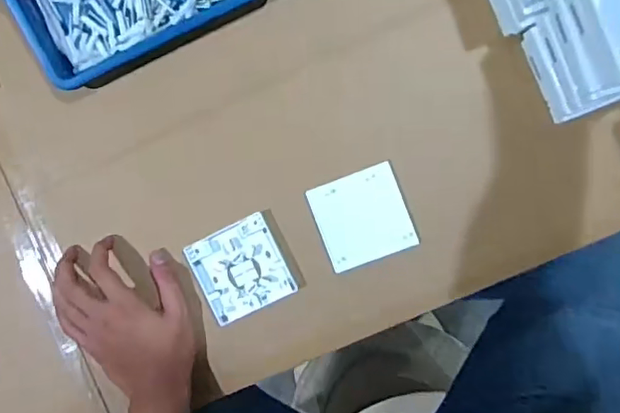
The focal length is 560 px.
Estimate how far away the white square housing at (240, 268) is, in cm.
56.5
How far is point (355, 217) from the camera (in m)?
0.547
